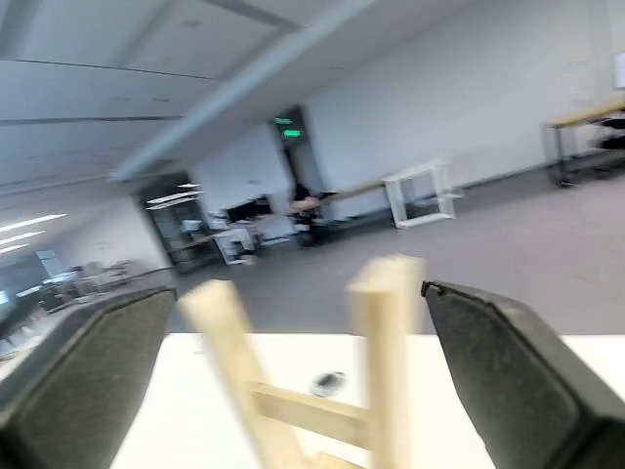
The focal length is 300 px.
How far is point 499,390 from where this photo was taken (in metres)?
0.06

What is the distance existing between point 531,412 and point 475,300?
0.03 m

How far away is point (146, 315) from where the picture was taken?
82 millimetres

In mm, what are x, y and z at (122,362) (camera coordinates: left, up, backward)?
(45, -25, -70)

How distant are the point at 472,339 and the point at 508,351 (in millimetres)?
12

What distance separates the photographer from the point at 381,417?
157 mm

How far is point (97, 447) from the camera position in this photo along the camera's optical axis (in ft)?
0.20

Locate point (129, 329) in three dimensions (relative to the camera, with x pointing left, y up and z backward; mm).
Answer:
(45, -19, -74)

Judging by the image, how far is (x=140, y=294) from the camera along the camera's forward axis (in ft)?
0.27

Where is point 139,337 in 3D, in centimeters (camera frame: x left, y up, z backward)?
(4.5, -2.1, -7.8)

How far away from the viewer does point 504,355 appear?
0.06 m

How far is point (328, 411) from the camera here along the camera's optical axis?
182 millimetres

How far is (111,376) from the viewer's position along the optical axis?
0.07m

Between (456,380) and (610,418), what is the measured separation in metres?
0.04

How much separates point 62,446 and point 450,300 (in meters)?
0.09

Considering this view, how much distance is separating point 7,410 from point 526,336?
0.09 m

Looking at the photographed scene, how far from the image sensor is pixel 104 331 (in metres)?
0.07

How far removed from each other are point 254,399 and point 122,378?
157 millimetres
